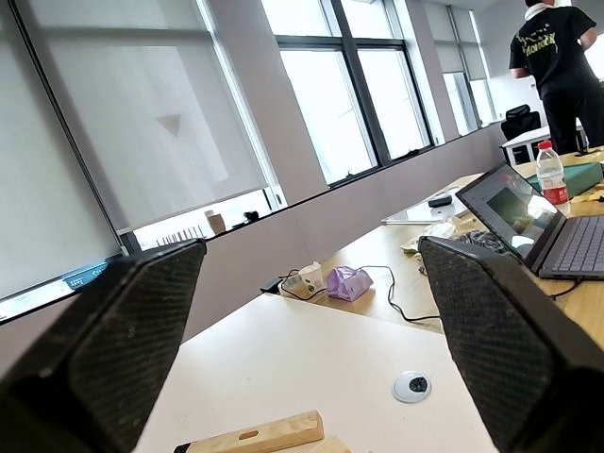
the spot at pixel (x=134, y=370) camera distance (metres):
0.063
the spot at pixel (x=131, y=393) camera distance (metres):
0.062
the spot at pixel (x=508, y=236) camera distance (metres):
0.653
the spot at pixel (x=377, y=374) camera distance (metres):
0.473
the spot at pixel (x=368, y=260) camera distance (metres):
1.038
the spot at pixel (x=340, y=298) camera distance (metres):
0.810
